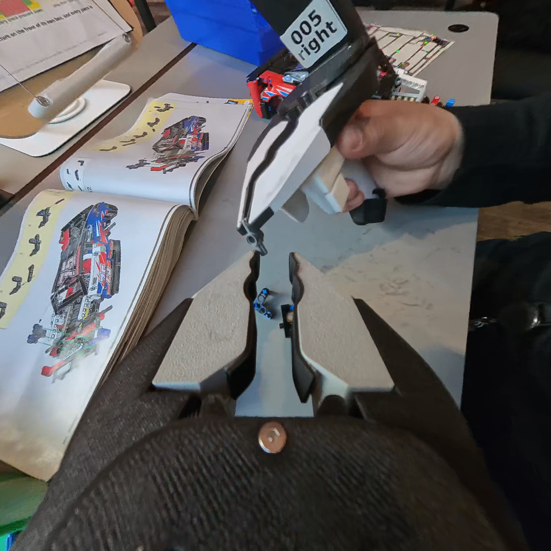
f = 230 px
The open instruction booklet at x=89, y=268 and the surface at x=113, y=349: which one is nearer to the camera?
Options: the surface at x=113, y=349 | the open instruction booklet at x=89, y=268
the surface at x=113, y=349
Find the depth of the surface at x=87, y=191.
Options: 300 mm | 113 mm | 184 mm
300 mm
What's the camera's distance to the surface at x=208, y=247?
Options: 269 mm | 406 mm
269 mm
